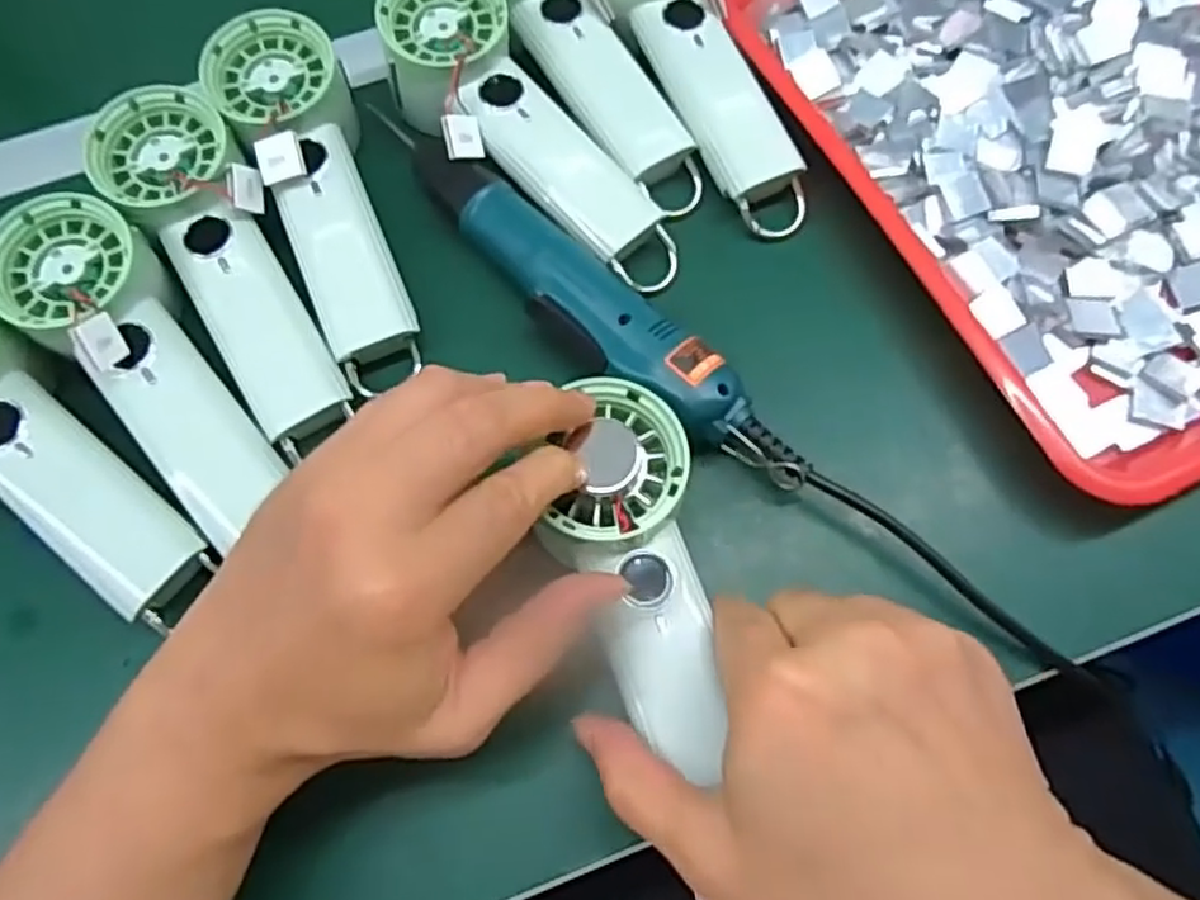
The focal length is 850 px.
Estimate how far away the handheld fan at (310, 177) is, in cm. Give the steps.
Edge pixels: (240, 14), (415, 371)
True size ≈ 19.1 cm
Size in the image = sqrt((415 - 240)^2 + (371 - 14)^2) = 398 px
Distance = focal length * true size / size in the image = 850 * 19.1 / 398 = 40.8 cm
